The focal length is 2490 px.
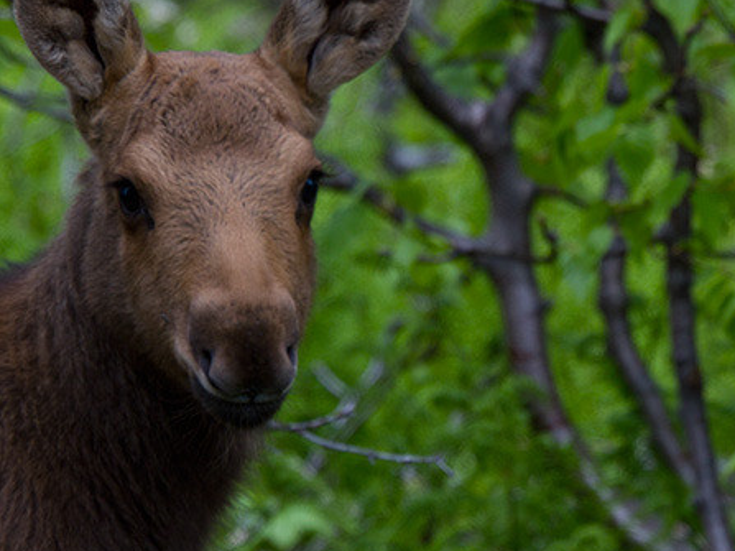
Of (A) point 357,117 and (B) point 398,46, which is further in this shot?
(A) point 357,117

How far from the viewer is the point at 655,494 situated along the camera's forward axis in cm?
1221

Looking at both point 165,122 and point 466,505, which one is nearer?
point 165,122

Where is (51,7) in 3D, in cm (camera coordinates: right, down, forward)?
(-105, -89, 822)

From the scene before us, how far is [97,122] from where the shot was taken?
8.29m

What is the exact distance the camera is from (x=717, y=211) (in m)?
10.2

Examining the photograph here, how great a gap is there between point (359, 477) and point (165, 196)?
6726 mm

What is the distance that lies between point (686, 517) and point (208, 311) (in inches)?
232

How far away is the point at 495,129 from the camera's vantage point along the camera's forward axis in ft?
42.1

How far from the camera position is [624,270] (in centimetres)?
1295

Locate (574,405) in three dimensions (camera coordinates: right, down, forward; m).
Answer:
(1.24, 0.78, 14.91)

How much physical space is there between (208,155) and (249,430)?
0.85 metres

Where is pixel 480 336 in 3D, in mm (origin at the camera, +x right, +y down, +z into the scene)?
(688, 369, 15076)

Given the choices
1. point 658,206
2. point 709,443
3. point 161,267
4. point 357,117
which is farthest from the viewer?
point 357,117

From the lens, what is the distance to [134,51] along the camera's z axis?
8312 millimetres

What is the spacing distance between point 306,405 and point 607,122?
5.66 meters

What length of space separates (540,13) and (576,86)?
89 cm

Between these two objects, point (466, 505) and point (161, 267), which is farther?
point (466, 505)

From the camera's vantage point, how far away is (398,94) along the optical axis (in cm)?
2482

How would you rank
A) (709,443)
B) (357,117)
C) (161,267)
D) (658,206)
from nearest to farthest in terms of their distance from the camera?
(161,267) < (658,206) < (709,443) < (357,117)

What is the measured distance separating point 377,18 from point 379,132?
1240 cm

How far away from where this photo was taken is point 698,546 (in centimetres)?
1225

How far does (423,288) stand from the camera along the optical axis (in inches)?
533
